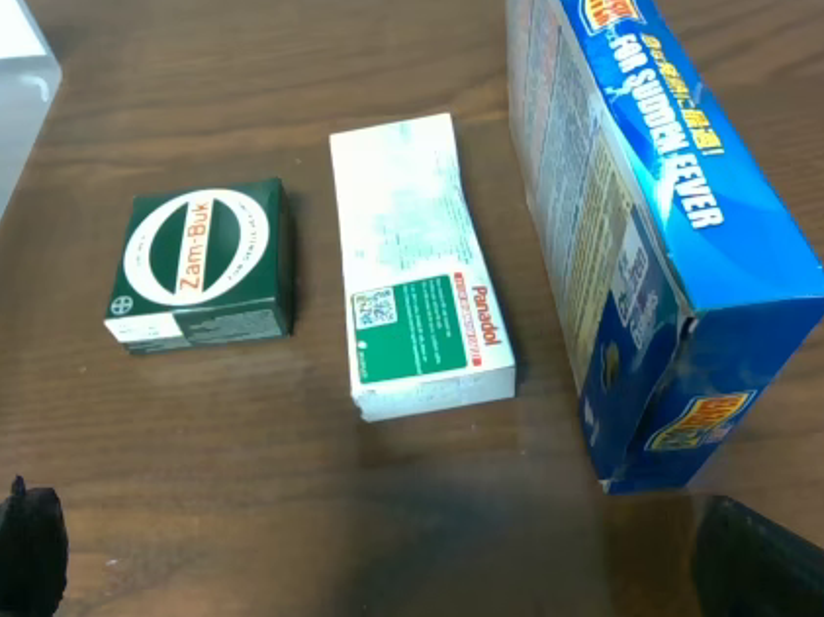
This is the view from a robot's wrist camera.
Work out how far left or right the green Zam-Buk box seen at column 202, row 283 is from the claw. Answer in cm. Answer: The off-center distance of the green Zam-Buk box seen at column 202, row 283 from the gripper centerline is 6.3cm to the left.
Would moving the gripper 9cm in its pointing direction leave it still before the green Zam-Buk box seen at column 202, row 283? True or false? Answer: true
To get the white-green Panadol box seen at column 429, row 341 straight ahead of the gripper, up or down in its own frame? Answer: To aim directly at the white-green Panadol box seen at column 429, row 341, the end effector must shift, in its own frame, down.
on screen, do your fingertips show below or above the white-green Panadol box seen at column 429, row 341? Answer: In the image, the fingertips are below the white-green Panadol box seen at column 429, row 341.
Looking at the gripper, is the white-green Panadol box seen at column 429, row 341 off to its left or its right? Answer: In this image, the white-green Panadol box seen at column 429, row 341 sits on the gripper's right.
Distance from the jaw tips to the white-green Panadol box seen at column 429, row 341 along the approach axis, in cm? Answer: The approach-axis offset between the TCP and the white-green Panadol box seen at column 429, row 341 is 10.7cm.
